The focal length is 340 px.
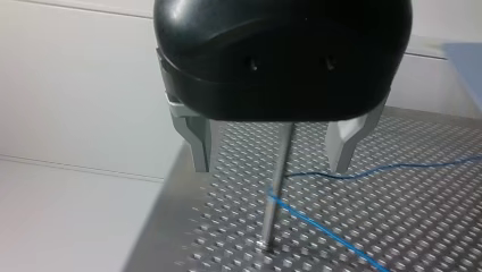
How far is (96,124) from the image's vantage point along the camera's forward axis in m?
1.40

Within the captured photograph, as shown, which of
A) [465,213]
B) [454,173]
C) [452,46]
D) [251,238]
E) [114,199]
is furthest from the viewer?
[114,199]

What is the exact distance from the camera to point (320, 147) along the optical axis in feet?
1.86

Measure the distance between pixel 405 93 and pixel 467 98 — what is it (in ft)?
0.71

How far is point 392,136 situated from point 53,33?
46.24 inches

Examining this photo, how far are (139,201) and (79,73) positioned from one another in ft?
1.78

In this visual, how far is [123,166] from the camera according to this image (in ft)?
4.89

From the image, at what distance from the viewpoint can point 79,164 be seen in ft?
4.93

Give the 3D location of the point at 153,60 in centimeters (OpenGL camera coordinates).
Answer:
(-32.5, 30.9, -123.8)

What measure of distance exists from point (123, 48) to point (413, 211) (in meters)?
1.10

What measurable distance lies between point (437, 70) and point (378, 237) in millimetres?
979

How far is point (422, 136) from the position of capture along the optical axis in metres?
0.66

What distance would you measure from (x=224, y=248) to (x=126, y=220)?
1.05 meters

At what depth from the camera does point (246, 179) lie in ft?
1.53

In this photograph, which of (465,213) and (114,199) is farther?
(114,199)

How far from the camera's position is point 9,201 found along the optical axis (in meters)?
1.31

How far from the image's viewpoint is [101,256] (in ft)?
3.76

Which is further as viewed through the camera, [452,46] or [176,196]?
[452,46]

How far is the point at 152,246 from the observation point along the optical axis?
347 millimetres

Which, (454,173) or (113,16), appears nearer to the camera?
(454,173)

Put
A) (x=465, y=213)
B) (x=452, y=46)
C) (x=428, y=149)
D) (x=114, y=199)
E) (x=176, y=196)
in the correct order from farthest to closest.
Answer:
(x=114, y=199), (x=452, y=46), (x=428, y=149), (x=465, y=213), (x=176, y=196)

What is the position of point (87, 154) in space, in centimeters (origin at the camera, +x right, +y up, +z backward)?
(-67.3, -3.4, -147.6)

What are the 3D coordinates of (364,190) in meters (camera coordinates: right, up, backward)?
(0.165, -0.060, -0.479)
